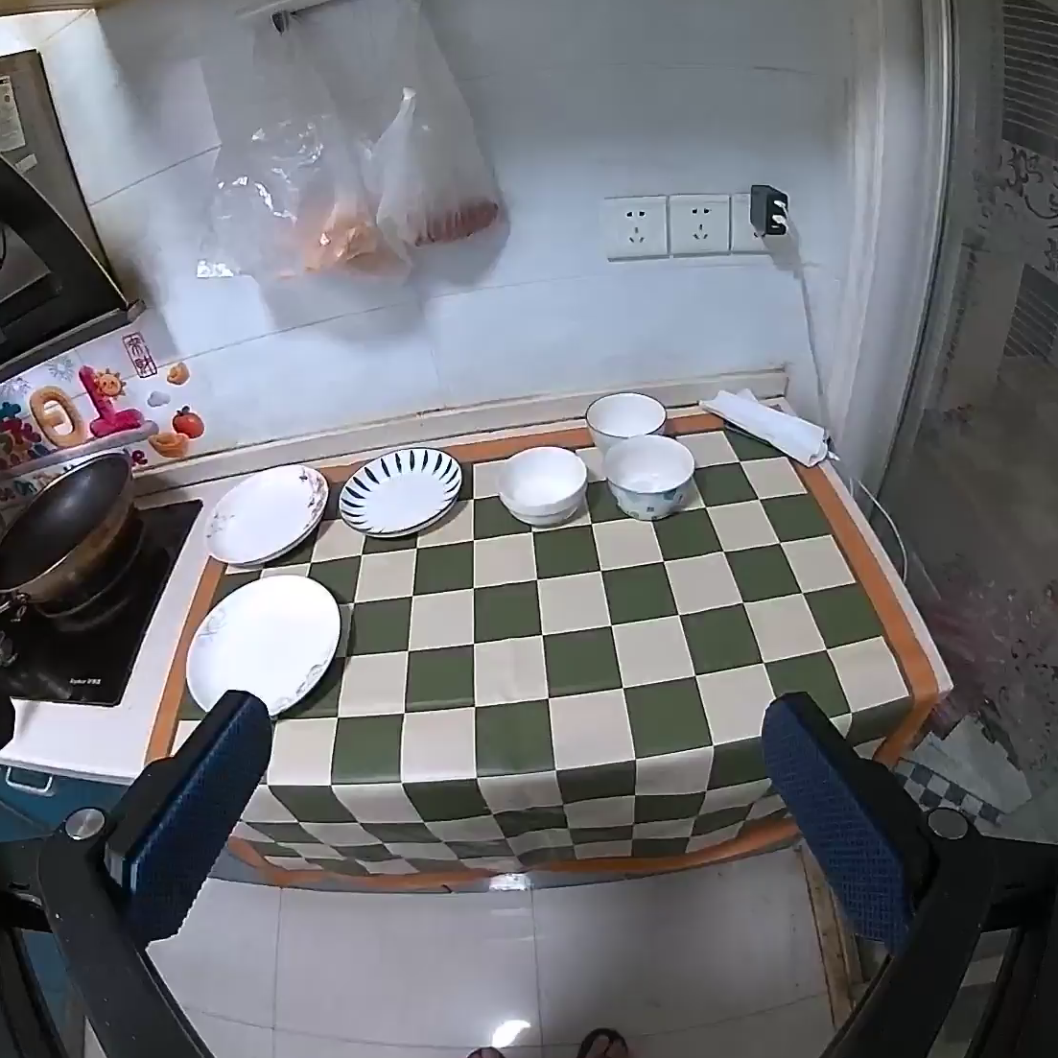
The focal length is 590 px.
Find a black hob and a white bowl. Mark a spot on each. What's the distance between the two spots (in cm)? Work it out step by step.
Black hob: at (80, 664), depth ≈ 66.9 cm
White bowl: at (544, 478), depth ≈ 75.6 cm
Offset across the image ≈ 71.5 cm
Depth offset = 75.6 - 66.9 = 8.7 cm
Distance = √(offset across the image² + depth offset²) = √(71.5² + 8.7²) = 72.0 cm
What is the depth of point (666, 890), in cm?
102.6
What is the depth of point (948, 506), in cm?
73.1
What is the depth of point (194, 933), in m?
1.014
